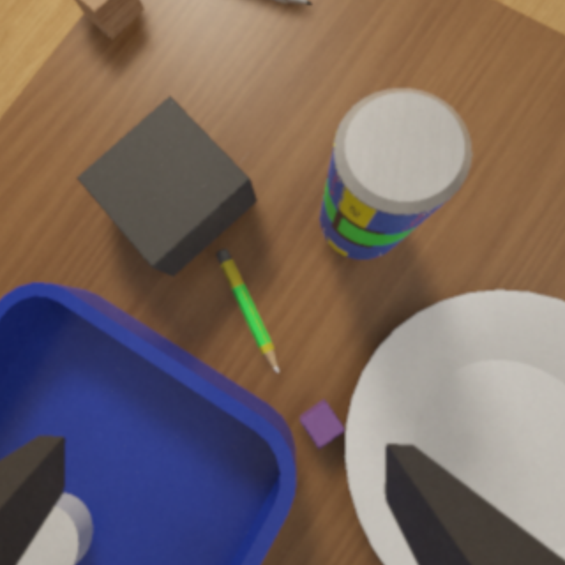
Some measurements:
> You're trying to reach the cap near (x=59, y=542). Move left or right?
left
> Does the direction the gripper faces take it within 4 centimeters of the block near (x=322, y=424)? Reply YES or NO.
NO
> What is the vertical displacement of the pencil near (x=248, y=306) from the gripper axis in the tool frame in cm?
1.3 up
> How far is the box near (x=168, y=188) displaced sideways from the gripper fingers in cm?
3.8 to the left
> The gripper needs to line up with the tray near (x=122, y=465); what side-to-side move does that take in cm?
7.0 to the left
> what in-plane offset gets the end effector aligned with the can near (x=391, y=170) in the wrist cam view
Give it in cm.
6.2 to the right and 8.6 up
